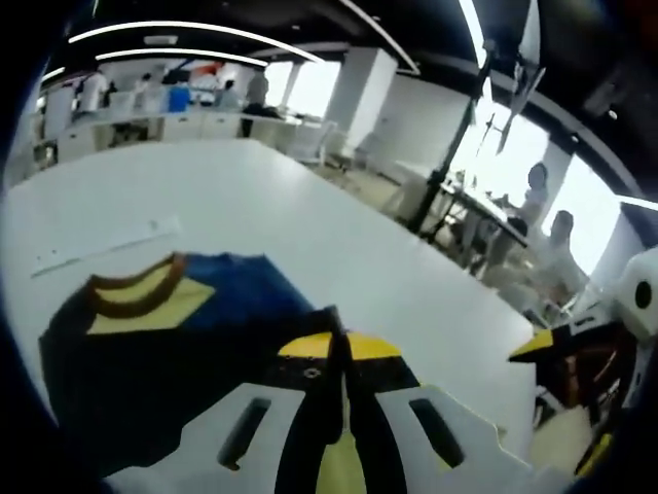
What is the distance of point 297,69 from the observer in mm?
4290

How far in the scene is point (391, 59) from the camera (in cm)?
307.2

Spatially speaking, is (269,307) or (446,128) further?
(446,128)

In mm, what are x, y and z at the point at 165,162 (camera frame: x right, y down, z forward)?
(-449, -210, 408)

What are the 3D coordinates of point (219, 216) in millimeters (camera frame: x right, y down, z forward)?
(-187, -42, 310)

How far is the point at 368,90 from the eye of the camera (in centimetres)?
328.3

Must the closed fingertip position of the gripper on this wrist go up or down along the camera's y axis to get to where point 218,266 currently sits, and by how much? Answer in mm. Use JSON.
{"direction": "up", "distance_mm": 24}

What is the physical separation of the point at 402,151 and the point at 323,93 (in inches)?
88.51

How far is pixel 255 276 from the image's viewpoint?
0.758 ft

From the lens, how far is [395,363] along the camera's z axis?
0.248 feet

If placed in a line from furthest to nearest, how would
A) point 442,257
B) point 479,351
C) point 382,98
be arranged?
point 382,98 > point 442,257 > point 479,351

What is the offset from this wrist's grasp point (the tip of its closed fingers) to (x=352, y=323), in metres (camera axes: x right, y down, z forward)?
(0.019, 0.038, 0.105)

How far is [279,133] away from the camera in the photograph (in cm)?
260.9

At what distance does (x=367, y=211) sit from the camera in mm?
524

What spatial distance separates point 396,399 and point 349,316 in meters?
0.186

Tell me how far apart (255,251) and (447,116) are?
4.582 meters

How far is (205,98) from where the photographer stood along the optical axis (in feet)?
12.477

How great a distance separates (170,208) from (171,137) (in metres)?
1.838

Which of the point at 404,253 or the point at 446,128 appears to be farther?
the point at 446,128

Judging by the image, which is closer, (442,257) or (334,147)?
(442,257)

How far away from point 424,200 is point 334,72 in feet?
16.013

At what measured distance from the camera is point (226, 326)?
169mm

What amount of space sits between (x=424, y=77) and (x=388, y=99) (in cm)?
98.4

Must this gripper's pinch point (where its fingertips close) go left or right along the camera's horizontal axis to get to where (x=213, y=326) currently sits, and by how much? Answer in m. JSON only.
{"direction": "left", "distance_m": 0.108}

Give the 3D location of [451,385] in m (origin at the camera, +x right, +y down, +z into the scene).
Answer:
(0.130, 0.162, 0.184)

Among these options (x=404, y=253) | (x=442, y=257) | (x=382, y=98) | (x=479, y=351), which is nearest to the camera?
(x=479, y=351)

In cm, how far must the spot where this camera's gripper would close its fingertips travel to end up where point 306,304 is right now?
10.7
